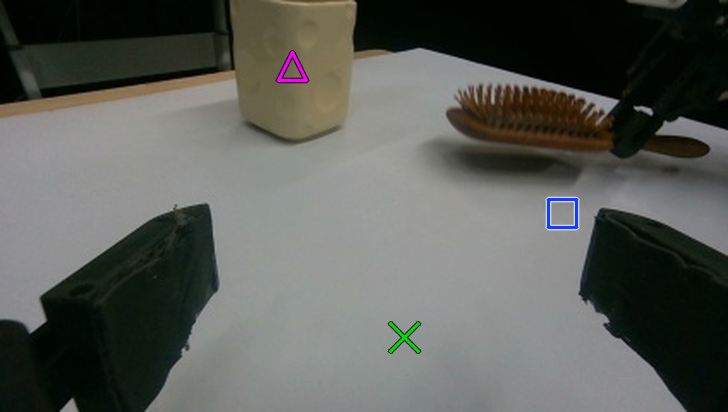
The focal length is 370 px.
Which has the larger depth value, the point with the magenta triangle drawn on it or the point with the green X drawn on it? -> point with the magenta triangle drawn on it
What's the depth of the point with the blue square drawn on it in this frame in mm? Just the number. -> 273
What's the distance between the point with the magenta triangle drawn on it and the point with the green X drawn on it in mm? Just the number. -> 213
